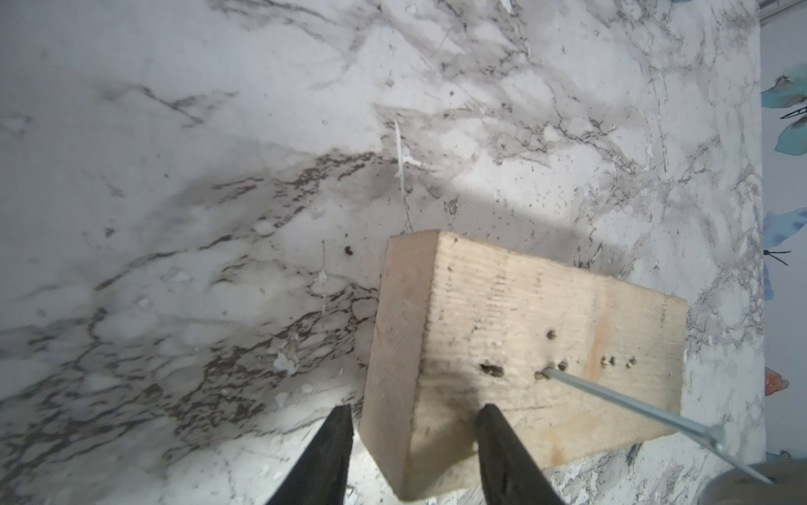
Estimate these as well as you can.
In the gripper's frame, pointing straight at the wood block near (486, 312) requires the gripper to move up.
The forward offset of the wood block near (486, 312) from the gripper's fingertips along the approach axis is 0.7 in.
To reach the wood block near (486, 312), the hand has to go right.
